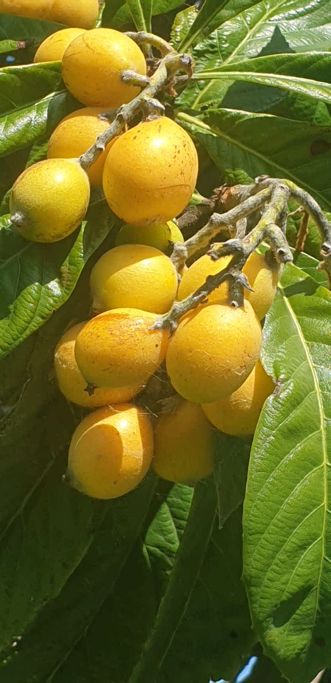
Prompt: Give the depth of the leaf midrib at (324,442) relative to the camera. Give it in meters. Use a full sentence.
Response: The depth at the leaf midrib at (324,442) is 0.418 meters.

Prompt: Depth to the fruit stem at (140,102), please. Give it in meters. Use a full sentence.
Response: The depth at the fruit stem at (140,102) is 0.414 meters.

